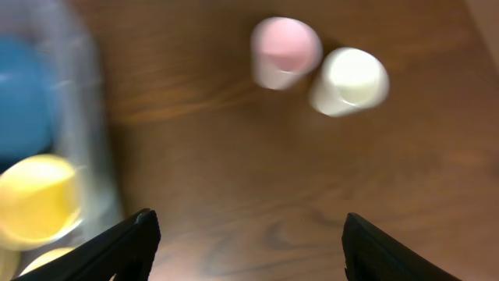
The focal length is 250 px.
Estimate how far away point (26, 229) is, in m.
0.227
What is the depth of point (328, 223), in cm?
36.3
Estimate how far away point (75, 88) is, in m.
0.354
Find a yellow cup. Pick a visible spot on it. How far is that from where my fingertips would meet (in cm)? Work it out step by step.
Where the fingertips would meet: pixel (246, 232), depth: about 9.5 cm
Yellow cup: pixel (39, 196), depth: about 23.5 cm
Ahead = object depth - fingertip depth = 23.5 - 9.5 = 14.0 cm
Right of the fingertips: about -19.5 cm
Down from the fingertips: about 1.8 cm
Straight-line distance = sqrt(ahead^2 + right^2 + down^2) = sqrt(14.0^2 + (-19.5)^2 + 1.8^2) = 24.1 cm
